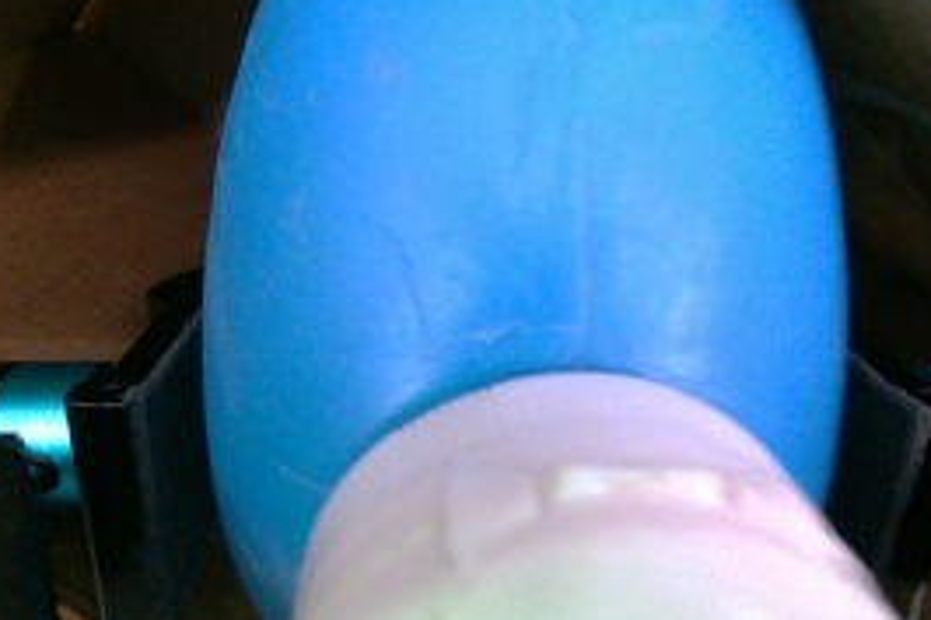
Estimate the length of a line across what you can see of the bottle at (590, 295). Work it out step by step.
Actual size ≈ 5.8 cm
Edge pixels: (208, 295), (841, 295)
Apparent size = 841 − 208 = 633 px
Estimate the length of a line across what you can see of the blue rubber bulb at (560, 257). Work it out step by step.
Actual size ≈ 5.8 cm
Edge pixels: (208, 257), (841, 257)
Apparent size = 841 − 208 = 633 px
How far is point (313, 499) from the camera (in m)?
0.07
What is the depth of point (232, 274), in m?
0.07
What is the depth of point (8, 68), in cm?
16.7
